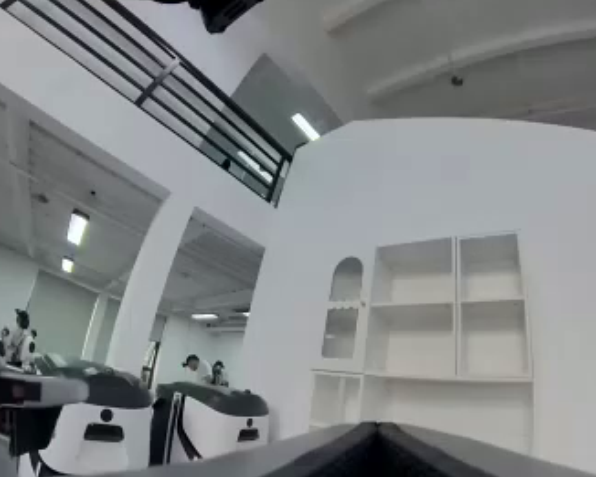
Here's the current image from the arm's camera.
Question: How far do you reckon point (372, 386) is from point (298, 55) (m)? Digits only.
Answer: 4.52

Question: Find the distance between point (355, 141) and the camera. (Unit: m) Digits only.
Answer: 2.62

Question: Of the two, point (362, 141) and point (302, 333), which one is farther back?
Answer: point (362, 141)

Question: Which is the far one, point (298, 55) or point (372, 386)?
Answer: point (298, 55)

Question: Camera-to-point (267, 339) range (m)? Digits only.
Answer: 2.10

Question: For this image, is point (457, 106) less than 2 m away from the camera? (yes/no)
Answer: No

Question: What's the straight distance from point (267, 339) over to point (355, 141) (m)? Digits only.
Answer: 1.95

